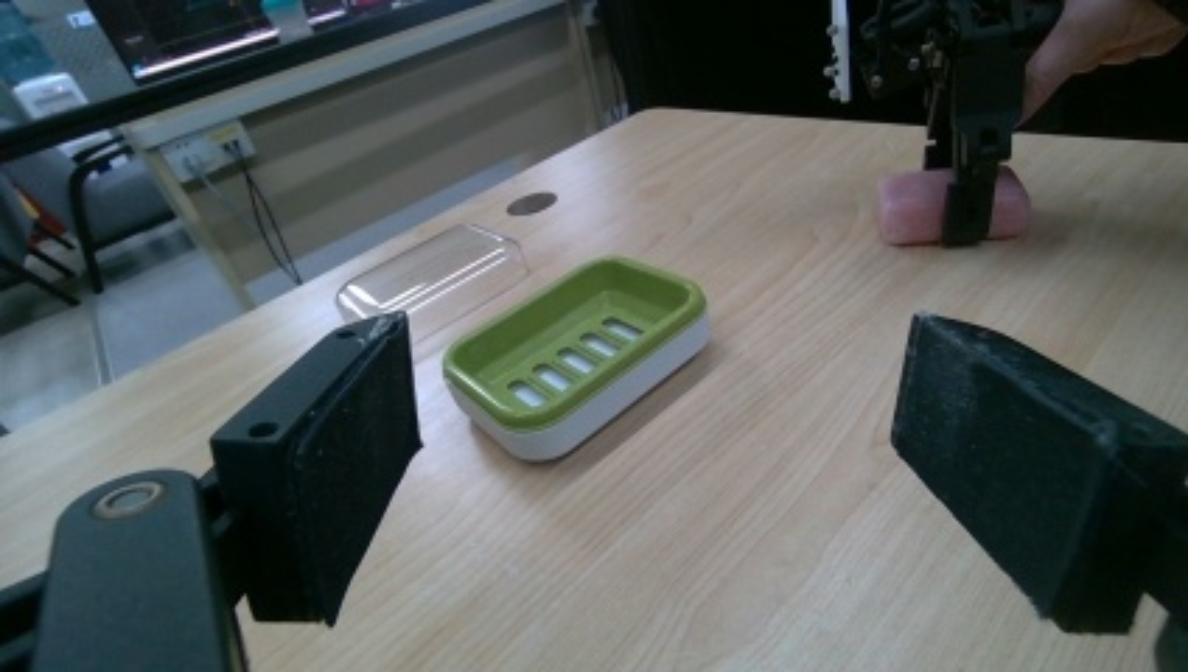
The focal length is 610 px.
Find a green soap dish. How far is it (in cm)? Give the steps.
Position in the image: (567, 357)
Edges: (474, 419), (695, 287)
Size in the image = √((695 - 474)² + (419 - 287)²) = 257 px
Physical size ≈ 13.5 cm
Depth = focal length × physical size / size in the image = 610 × 13.5 / 257 = 32.0 cm
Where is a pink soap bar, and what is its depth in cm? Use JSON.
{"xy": [909, 189], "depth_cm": 36.8}
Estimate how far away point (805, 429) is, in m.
0.279
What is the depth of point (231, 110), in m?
1.330
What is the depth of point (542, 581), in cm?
24.7
